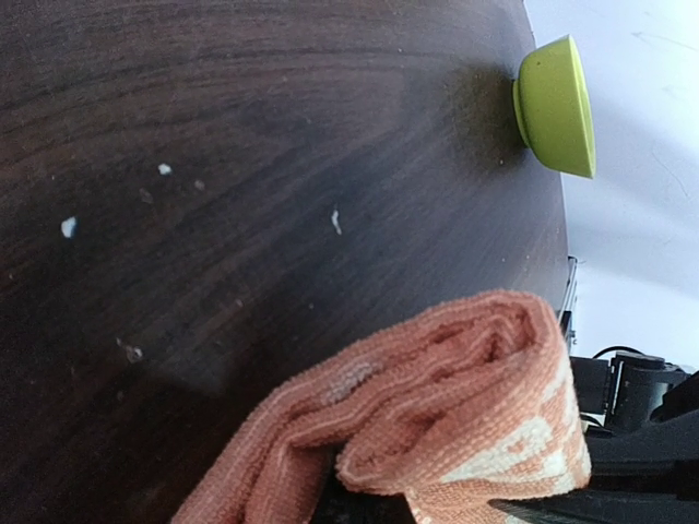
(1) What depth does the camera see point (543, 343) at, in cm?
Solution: 6.3 centimeters.
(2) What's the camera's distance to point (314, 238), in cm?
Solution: 9.4 centimeters.
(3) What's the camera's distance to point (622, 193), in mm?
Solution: 405 millimeters.
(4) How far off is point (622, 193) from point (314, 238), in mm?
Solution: 494 millimeters.
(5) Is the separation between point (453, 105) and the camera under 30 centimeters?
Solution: Yes.
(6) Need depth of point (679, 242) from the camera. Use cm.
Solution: 38.4 centimeters.
